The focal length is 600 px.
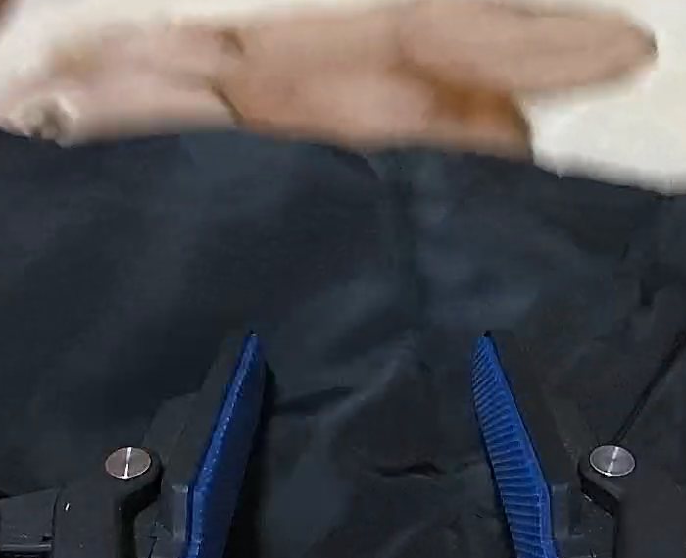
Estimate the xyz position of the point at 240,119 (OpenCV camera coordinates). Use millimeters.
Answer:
(-55, -85, 312)

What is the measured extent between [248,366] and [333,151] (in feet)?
0.29

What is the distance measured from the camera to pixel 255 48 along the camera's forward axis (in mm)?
343

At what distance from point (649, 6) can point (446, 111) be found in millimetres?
165

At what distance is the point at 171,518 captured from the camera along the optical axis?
70 mm

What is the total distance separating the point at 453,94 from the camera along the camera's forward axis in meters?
0.29

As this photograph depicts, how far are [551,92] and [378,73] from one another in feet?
0.30

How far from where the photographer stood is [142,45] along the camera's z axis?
37.2 cm

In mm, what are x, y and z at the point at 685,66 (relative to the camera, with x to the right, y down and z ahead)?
(188, -111, 277)

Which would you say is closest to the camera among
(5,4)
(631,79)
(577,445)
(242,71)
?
(577,445)

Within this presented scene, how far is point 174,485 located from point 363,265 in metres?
0.09

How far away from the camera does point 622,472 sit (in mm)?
72

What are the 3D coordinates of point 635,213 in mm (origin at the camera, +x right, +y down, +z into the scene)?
(85, -17, 159)

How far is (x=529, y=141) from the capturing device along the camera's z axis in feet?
0.87

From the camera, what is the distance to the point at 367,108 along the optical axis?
29.6 centimetres

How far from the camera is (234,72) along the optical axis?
1.094 feet

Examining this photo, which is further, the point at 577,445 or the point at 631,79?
the point at 631,79

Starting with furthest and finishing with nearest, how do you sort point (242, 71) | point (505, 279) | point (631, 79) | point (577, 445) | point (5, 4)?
point (5, 4), point (242, 71), point (631, 79), point (505, 279), point (577, 445)

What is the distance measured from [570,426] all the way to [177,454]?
0.06 meters

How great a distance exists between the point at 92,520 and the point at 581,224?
140 mm

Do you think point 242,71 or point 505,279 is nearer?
point 505,279

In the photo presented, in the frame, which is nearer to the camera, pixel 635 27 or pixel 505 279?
pixel 505 279

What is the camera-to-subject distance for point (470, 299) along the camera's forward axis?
14.7 centimetres
